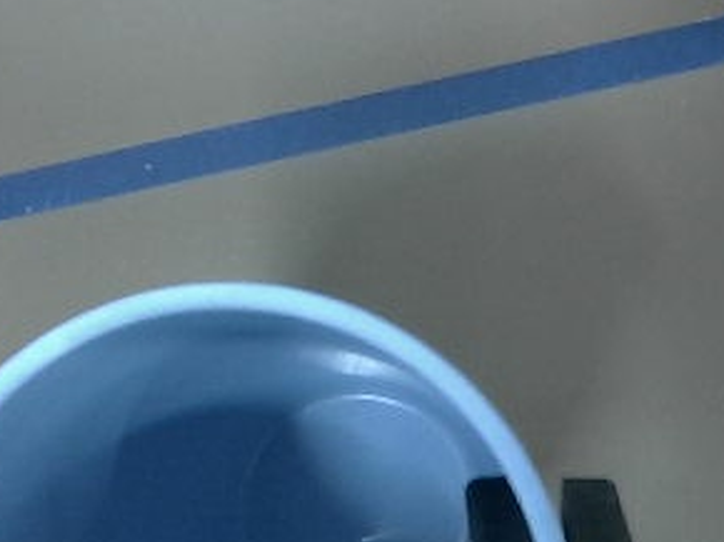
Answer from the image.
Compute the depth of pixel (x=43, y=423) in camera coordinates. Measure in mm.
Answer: 174
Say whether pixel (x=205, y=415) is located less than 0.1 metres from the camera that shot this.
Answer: No.
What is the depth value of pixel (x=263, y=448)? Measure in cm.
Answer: 23.7
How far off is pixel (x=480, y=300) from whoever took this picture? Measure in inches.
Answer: 9.9
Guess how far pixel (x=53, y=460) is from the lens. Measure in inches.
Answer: 7.2
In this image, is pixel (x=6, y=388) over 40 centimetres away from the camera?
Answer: No.
